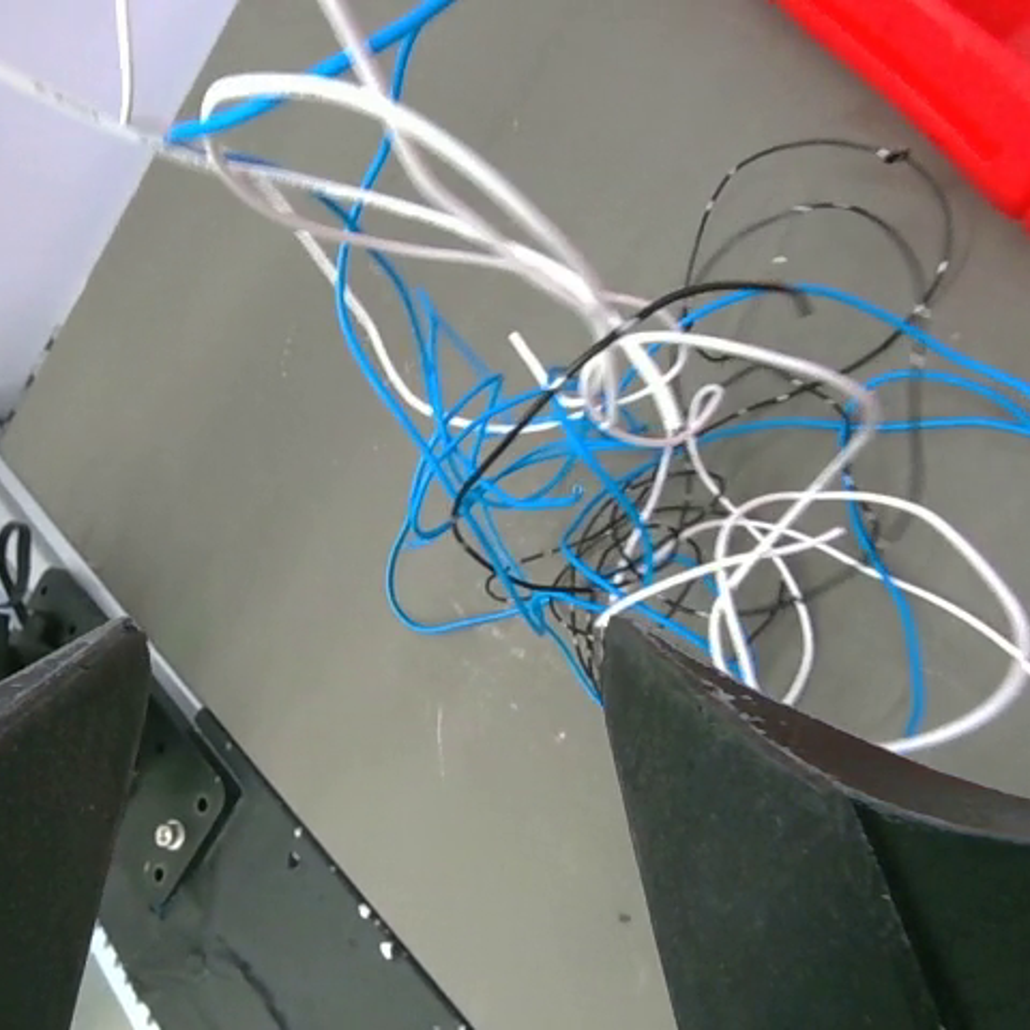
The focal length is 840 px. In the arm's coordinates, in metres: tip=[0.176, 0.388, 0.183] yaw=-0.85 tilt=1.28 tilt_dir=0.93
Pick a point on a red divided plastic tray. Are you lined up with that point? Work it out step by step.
Red divided plastic tray: pixel (983, 74)
Going straight down, the gripper lands at: (666, 723)
Error right in the picture ≈ 0.122 m
Error up in the picture ≈ 0.162 m
Picture right, in the arm's axes = (cos(yaw), sin(yaw)) = (cos(-0.85), sin(-0.85)) = (0.660, -0.751)
Picture up, in the arm's axes = (-sin(yaw), cos(yaw)) = (0.751, 0.660)
Move = error right × picture right + error up × picture up = 0.122 × (0.660, -0.751) + 0.162 × (0.751, 0.660) = (0.202, 0.015) m
New position = tip + move = (0.176, 0.388) + (0.202, 0.015) = (0.378, 0.403) m
Length of the move = √(0.202² + 0.015²) = 0.203 m
Lined up (within 0.02 m)? 0.203 ≥ 0.02, so no
